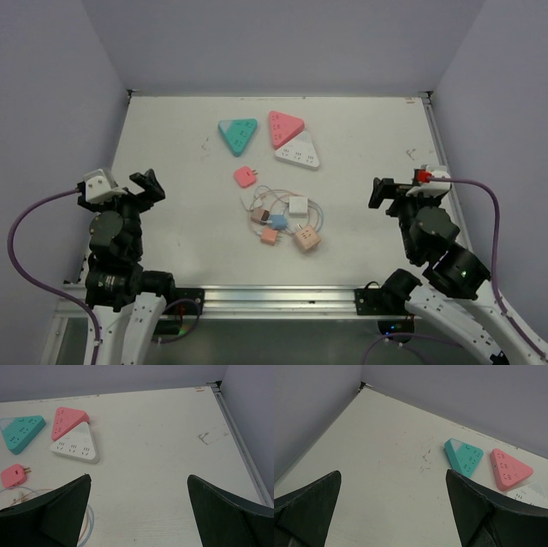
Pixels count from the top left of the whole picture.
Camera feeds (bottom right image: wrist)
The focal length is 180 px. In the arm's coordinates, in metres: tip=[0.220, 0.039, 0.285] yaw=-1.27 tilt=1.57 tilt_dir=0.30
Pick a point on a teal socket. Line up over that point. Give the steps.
Teal socket: pixel (464, 456)
Spot straight below the gripper: (363, 546)
Error right in the image ≈ 0.263 m
Error up in the image ≈ 0.245 m
Image right, in the arm's axes = (cos(yaw), sin(yaw)) = (cos(-1.27), sin(-1.27)) = (0.296, -0.955)
Image up, in the arm's axes = (-sin(yaw), cos(yaw)) = (0.955, 0.296)
Move = error right × image right + error up × image up = 0.263 × (0.296, -0.955) + 0.245 × (0.955, 0.296) = (0.312, -0.179) m
Target = tip + move = (0.220, 0.039) + (0.312, -0.179) = (0.532, -0.140) m
Distance to move = √(0.312² + (-0.179)²) = 0.360 m
Lined up to begin with (within 0.02 m)? 0.360 ≥ 0.02, so no
